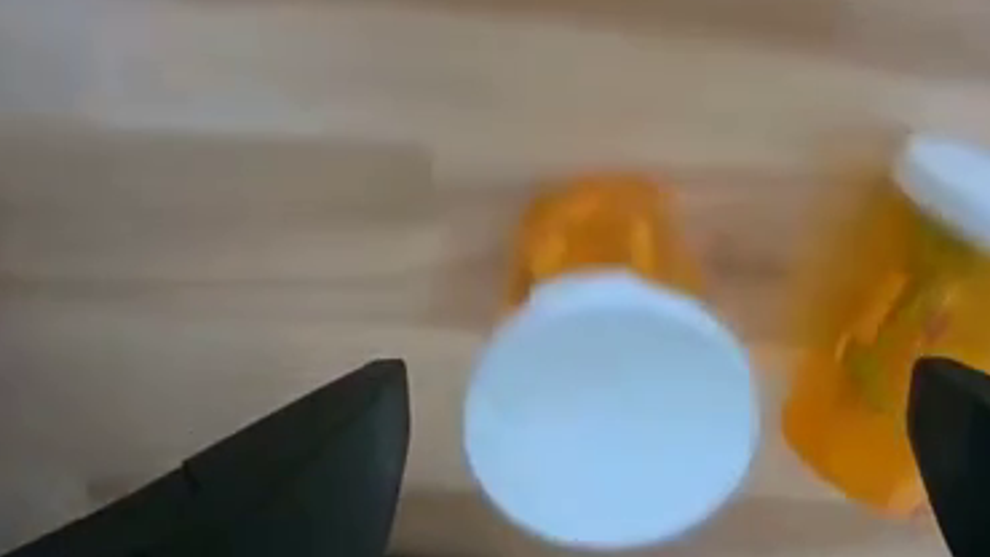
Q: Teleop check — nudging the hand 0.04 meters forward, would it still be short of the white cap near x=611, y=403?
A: No
